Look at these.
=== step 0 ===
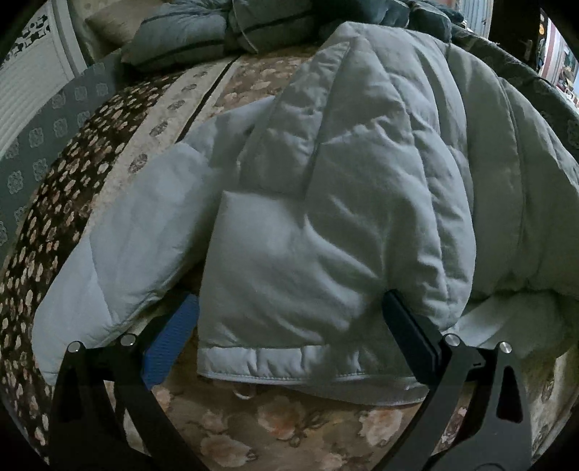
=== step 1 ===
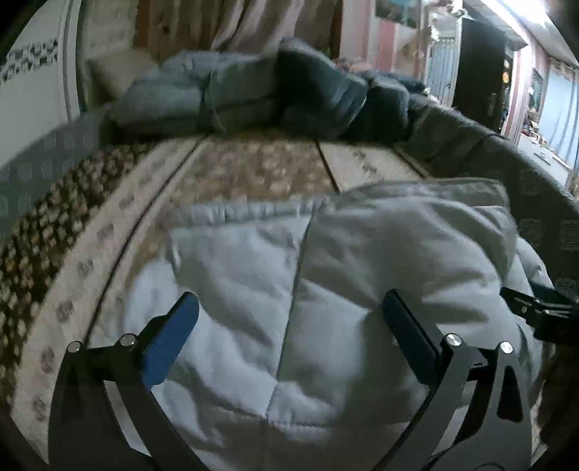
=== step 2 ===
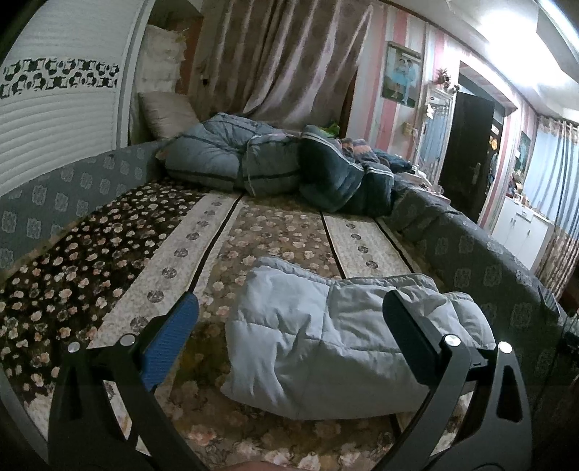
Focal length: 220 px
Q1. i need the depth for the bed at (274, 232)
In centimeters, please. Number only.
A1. 85.3

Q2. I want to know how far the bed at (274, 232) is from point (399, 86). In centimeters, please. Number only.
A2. 209.6

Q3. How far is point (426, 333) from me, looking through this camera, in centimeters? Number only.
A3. 7.3

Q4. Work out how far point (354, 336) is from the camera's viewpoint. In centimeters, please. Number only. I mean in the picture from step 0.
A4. 10.6

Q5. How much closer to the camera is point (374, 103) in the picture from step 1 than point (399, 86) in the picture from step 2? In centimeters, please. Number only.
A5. 102.3

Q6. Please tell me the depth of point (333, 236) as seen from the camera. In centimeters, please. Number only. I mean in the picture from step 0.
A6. 11.6

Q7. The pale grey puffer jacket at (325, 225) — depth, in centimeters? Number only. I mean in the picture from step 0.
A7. 11.8

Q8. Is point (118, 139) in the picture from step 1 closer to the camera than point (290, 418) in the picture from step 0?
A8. No.

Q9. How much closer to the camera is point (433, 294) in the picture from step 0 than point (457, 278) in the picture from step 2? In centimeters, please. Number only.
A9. 51.0

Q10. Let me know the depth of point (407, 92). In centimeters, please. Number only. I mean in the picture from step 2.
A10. 175.1

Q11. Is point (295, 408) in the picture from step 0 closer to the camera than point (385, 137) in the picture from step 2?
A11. Yes.

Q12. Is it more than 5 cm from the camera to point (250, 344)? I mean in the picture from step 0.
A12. Yes.

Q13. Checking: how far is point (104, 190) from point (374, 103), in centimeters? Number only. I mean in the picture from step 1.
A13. 97.8

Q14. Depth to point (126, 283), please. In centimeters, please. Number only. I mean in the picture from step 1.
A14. 28.6

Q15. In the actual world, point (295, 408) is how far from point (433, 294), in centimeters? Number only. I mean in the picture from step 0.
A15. 13.2

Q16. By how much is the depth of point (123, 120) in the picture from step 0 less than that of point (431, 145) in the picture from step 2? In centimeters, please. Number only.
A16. 148.9

